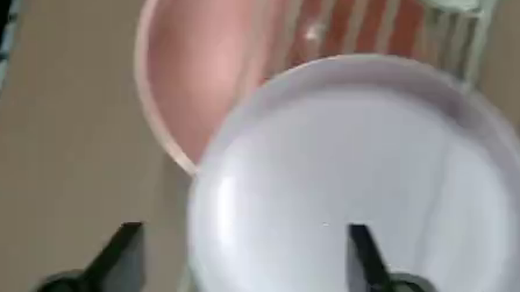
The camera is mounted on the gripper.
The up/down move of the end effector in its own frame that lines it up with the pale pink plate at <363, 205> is 0.03 m down.
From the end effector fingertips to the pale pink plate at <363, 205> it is 0.12 m.
